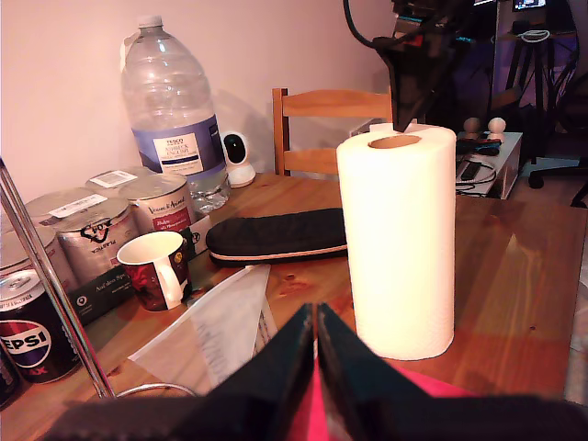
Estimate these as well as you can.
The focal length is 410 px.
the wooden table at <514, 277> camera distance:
51.8 cm.
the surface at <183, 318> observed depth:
52.9 cm.
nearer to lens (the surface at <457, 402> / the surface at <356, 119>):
The surface at <457, 402>.
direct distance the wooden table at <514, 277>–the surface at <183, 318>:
41.8 cm.
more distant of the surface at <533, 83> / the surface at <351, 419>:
The surface at <533, 83>.
